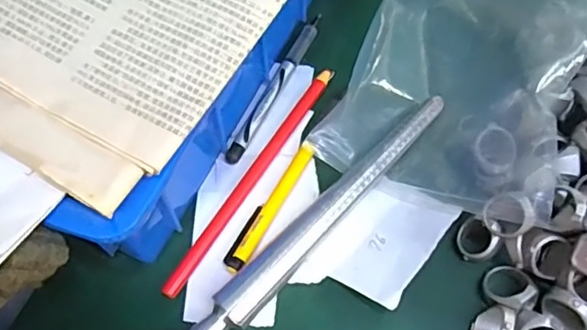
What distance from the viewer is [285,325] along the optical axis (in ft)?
0.98

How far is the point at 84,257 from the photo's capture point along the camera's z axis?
0.30 metres

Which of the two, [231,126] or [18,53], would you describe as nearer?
[18,53]

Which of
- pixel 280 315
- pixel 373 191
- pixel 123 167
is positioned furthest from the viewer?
pixel 373 191

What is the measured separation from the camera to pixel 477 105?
0.35 m

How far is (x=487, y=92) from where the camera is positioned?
0.36 m

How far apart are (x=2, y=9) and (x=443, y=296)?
0.873 feet

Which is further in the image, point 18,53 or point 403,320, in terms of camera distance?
point 403,320

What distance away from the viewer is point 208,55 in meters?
0.25

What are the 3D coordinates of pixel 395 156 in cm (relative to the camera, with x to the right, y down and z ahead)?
(6.0, -0.5, 32.8)

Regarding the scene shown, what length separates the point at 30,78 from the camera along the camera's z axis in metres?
0.25

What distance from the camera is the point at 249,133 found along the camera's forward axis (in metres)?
0.34

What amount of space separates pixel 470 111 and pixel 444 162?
1.76 inches

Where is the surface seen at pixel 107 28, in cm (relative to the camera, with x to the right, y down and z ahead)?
(-8.5, -6.3, 25.8)

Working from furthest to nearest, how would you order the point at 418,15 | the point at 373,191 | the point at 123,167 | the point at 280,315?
the point at 418,15
the point at 373,191
the point at 280,315
the point at 123,167

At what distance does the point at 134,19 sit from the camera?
260mm

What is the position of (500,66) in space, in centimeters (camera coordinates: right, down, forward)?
(13.5, -6.4, 36.6)

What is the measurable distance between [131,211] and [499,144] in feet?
0.68

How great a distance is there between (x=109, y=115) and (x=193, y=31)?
5.3 cm

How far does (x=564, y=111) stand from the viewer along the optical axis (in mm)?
329

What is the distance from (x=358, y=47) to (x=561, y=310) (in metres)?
0.19

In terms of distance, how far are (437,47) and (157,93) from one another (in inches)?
8.19

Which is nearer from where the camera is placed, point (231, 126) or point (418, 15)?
point (231, 126)
